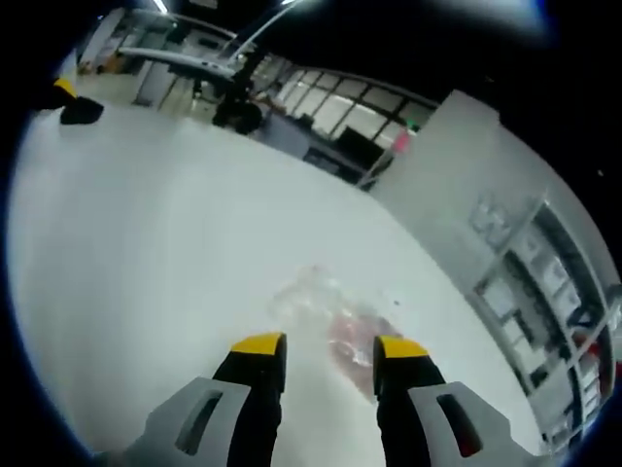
From the lens, the resealable bag at column 329, row 316 is about 18 centimetres away.
The point at column 305, row 130 has a depth from the camera of 206 centimetres.
Between the point at column 385, row 354 and the point at column 420, row 146, the lens is nearest to the point at column 385, row 354.
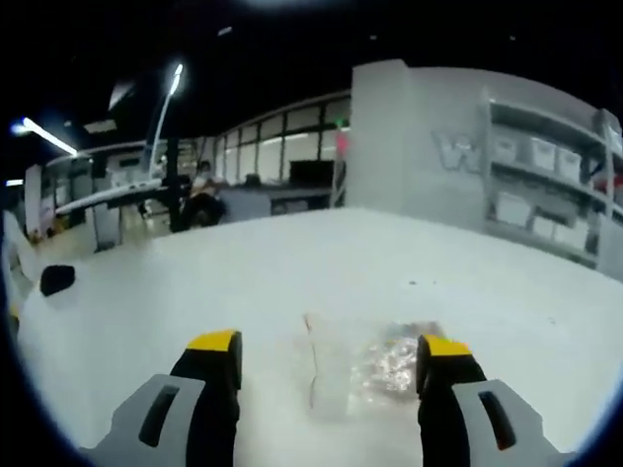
From the lens, the point at column 246, row 187 is about 235 centimetres away.
The point at column 274, row 119 has a depth from the camera of 405 centimetres.
Between the white table at column 290, row 262 and the point at column 307, row 324, the lens is nearest to the point at column 307, row 324.
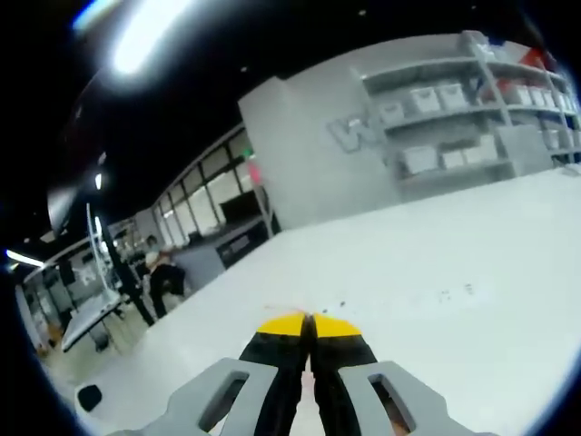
From the lens, the point at column 274, row 182 is about 260 centimetres away.
The point at column 277, row 122 has a depth from the camera of 236 centimetres.
Between the person at column 162, row 272 and the point at column 382, row 272, the lens is nearest to the point at column 382, row 272.
